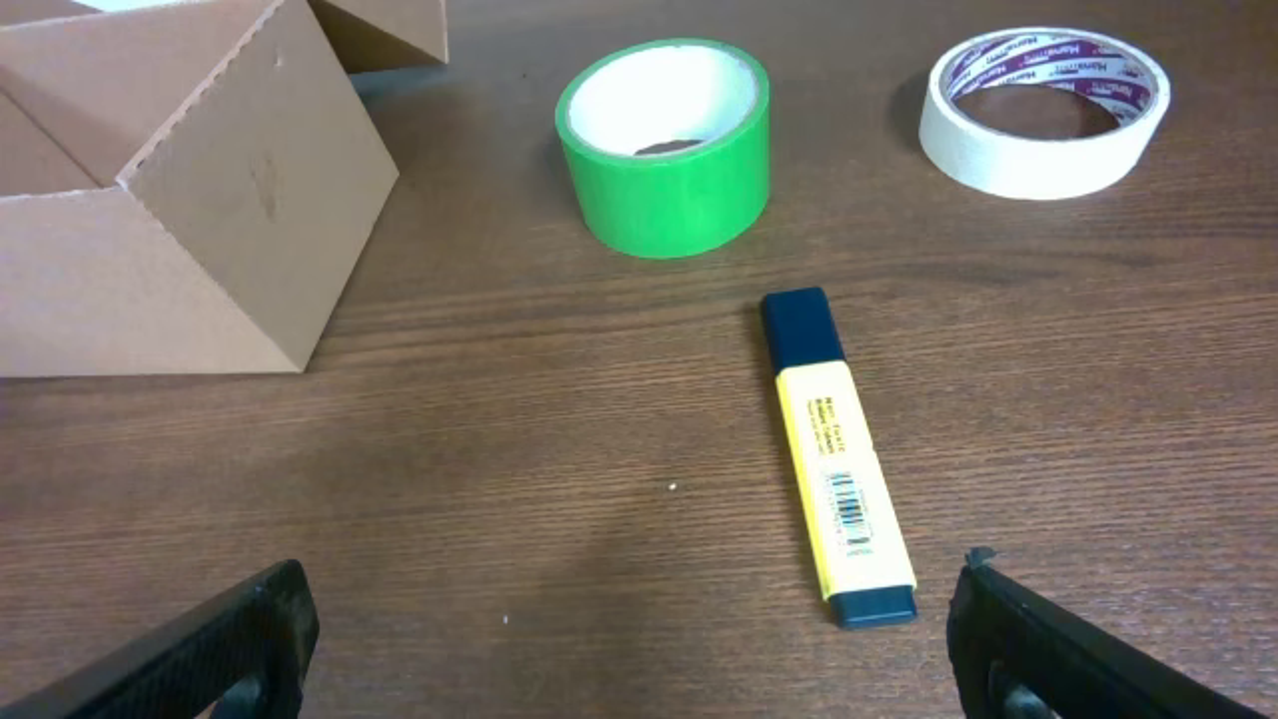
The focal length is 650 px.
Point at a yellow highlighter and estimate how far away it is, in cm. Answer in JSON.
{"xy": [853, 532], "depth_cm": 18.7}
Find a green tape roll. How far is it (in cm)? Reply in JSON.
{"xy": [663, 108], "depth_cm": 30.8}
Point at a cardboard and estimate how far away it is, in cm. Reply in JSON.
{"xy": [196, 170], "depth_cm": 22.4}
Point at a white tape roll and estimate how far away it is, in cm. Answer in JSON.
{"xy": [1075, 60], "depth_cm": 29.2}
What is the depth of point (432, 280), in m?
0.30
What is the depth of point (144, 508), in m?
0.25
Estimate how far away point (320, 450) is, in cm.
25.5
